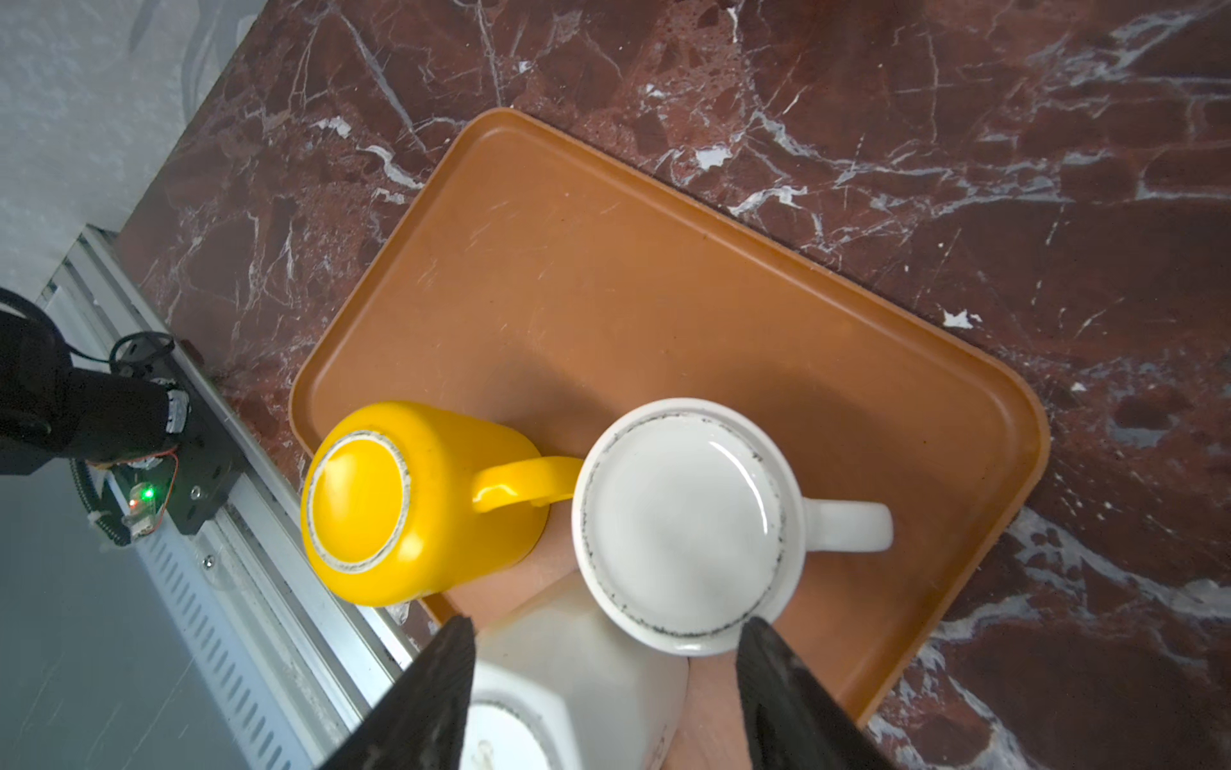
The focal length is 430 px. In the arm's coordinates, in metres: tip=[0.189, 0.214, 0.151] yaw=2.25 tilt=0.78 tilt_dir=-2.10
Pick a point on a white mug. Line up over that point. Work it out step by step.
White mug: at (699, 527)
Where the gripper would land: (651, 588)
Gap right in the image: about 0.016 m
Gap up in the image: about 0.019 m
Image right, in the arm's axes = (cos(yaw), sin(yaw)) = (cos(2.25), sin(2.25)) = (-0.628, 0.778)
Image up, in the arm's axes = (-sin(yaw), cos(yaw)) = (-0.778, -0.628)
Move = gap right * image right + gap up * image up = 0.016 * (-0.628, 0.778) + 0.019 * (-0.778, -0.628) = (-0.025, 0.001) m
Target = tip + move = (0.189, 0.214) + (-0.025, 0.001) = (0.164, 0.215) m
Length of the move = sqrt((-0.025)^2 + 0.001^2) = 0.025 m
Already lined up (within 0.02 m)? 0.025 >= 0.02, so no
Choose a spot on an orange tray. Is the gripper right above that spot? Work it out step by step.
Orange tray: at (558, 295)
Where the gripper would land: (651, 588)
Gap right in the image: about -0.073 m
Gap up in the image: about 0.148 m
Image right, in the arm's axes = (cos(yaw), sin(yaw)) = (cos(2.25), sin(2.25)) = (-0.628, 0.778)
Image up, in the arm's axes = (-sin(yaw), cos(yaw)) = (-0.778, -0.628)
Move = gap right * image right + gap up * image up = -0.073 * (-0.628, 0.778) + 0.148 * (-0.778, -0.628) = (-0.069, -0.150) m
Target = tip + move = (0.189, 0.214) + (-0.069, -0.150) = (0.120, 0.064) m
Length of the move = sqrt((-0.069)^2 + (-0.150)^2) = 0.165 m
Lined up (within 0.02 m)? 0.165 >= 0.02, so no
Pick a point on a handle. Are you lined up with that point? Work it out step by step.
Handle: at (844, 525)
Where the gripper would land: (651, 588)
Gap right in the image: about 0.063 m
Gap up in the image: about 0.020 m
Image right, in the arm's axes = (cos(yaw), sin(yaw)) = (cos(2.25), sin(2.25)) = (-0.628, 0.778)
Image up, in the arm's axes = (-sin(yaw), cos(yaw)) = (-0.778, -0.628)
Move = gap right * image right + gap up * image up = 0.063 * (-0.628, 0.778) + 0.020 * (-0.778, -0.628) = (-0.055, 0.036) m
Target = tip + move = (0.189, 0.214) + (-0.055, 0.036) = (0.134, 0.250) m
Length of the move = sqrt((-0.055)^2 + 0.036^2) = 0.066 m
Lined up (within 0.02 m)? 0.066 >= 0.02, so no
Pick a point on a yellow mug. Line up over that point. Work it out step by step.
Yellow mug: at (429, 490)
Where the gripper would land: (651, 588)
Gap right in the image: about -0.083 m
Gap up in the image: about 0.031 m
Image right, in the arm's axes = (cos(yaw), sin(yaw)) = (cos(2.25), sin(2.25)) = (-0.628, 0.778)
Image up, in the arm's axes = (-sin(yaw), cos(yaw)) = (-0.778, -0.628)
Move = gap right * image right + gap up * image up = -0.083 * (-0.628, 0.778) + 0.031 * (-0.778, -0.628) = (0.028, -0.084) m
Target = tip + move = (0.189, 0.214) + (0.028, -0.084) = (0.217, 0.130) m
Length of the move = sqrt(0.028^2 + (-0.084)^2) = 0.089 m
Already lined up (within 0.02 m)? 0.089 >= 0.02, so no
